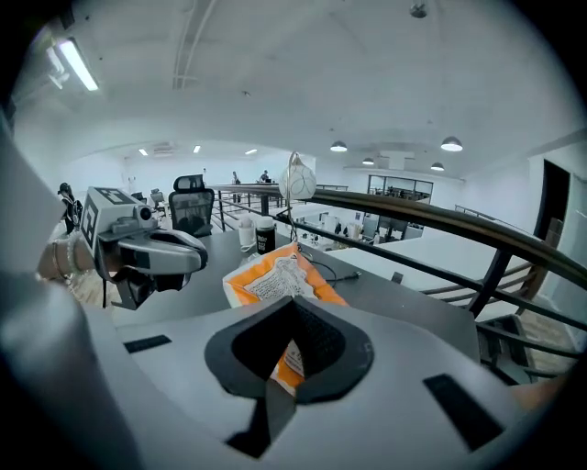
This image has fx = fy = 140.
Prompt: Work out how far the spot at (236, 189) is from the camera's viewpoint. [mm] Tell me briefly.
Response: Approximately 1496 millimetres.

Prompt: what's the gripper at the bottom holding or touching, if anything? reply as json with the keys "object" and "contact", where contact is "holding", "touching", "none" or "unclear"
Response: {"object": "orange and white bag", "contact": "unclear"}

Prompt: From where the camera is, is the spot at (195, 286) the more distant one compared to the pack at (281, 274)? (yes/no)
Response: Yes.

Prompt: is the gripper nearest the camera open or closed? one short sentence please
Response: its jaws look at least partly open, with a gap between them.

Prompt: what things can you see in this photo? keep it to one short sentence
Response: there's an orange and white bag, a couple of bottles, a grey table, a black office chair, a railing, ceiling lights and another gripper held by someone on the left.

